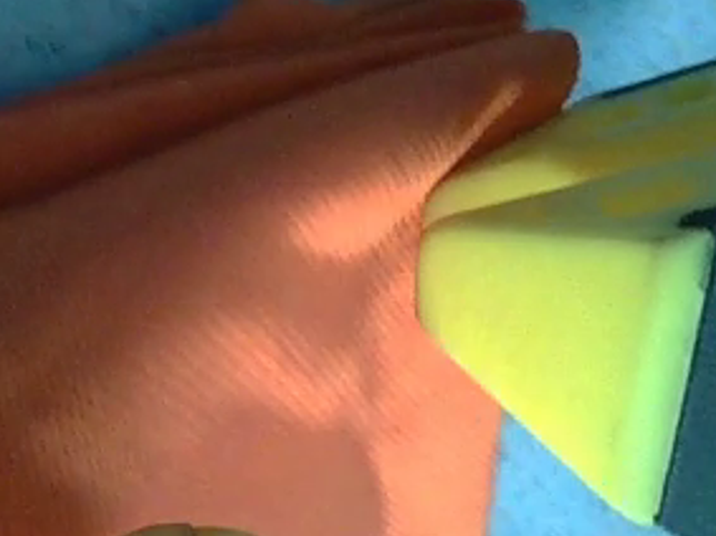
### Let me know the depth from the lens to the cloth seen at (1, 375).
around 97 millimetres

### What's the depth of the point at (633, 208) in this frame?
around 116 millimetres

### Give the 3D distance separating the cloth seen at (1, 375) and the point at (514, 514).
around 204 millimetres

